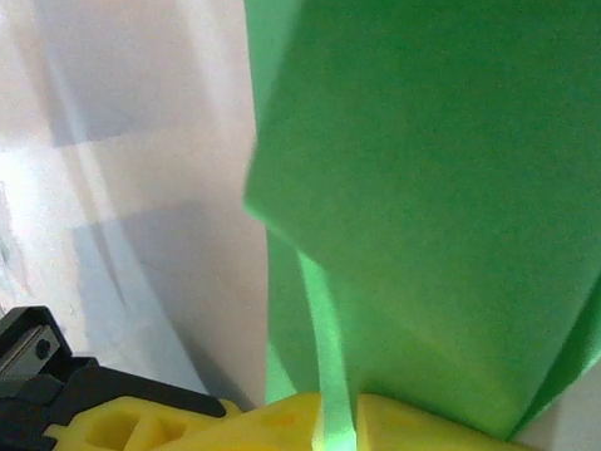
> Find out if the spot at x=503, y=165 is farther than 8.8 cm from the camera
no
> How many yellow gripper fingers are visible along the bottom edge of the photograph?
Two yellow gripper fingers are visible.
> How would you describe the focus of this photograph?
Somewhat soft and slightly blurred.
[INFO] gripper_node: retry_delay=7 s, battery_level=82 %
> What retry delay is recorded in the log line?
The recorded retry delay is 7 s.
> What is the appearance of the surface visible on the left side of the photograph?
It is a pale, whitish surface marked by soft shadows and streaks of light.
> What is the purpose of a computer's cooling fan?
A cooling fan moves air through the computer to carry heat away from its components.
